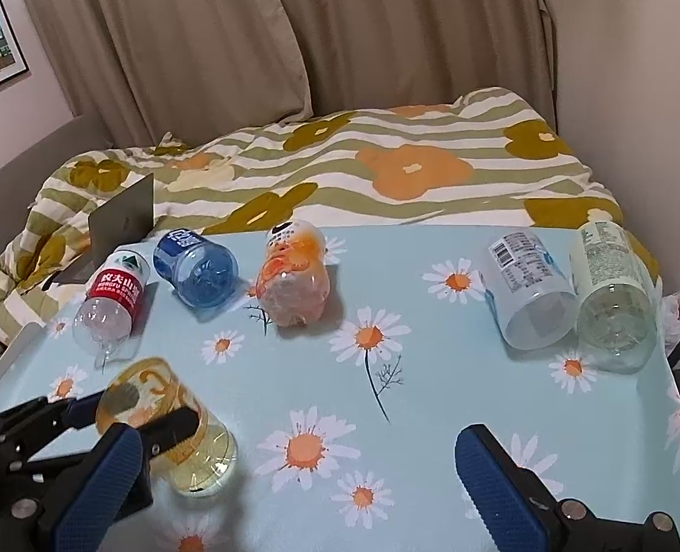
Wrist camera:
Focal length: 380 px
**Of point 158,372 and point 342,5, which lies nearer to the camera?**
point 158,372

**Could you estimate how far point 15,358 is from the camera? Give it in mm. A rough figure will do.**
338

**Compute the norm of the vector from point 19,369 to point 301,490. Give it in mm. A rough figure will do.**
401

**How much distance separates the camera from point 219,10? Give it in mm. A rough figure will do.**
1179

**Find the depth of point 19,369. Give it in mm. A rough figure will do.**
334

**I'd like the distance from the camera to point 392,209. Give it in mm. A rough figure will do.**
778

